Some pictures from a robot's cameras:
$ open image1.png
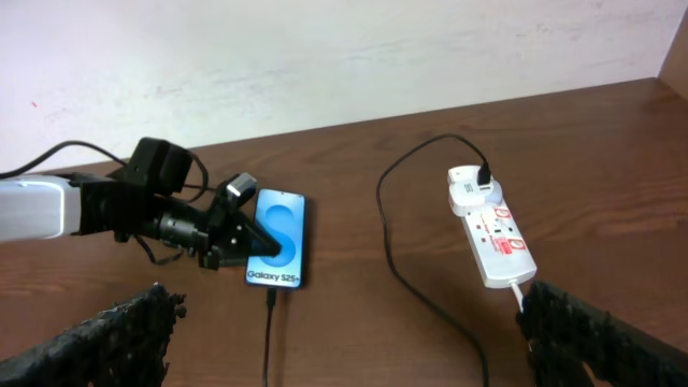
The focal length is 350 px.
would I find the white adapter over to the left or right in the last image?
right
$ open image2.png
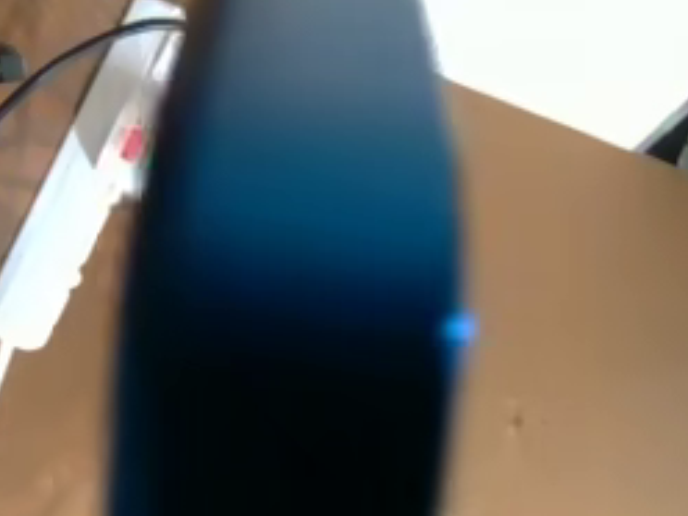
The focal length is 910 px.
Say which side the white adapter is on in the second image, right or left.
left
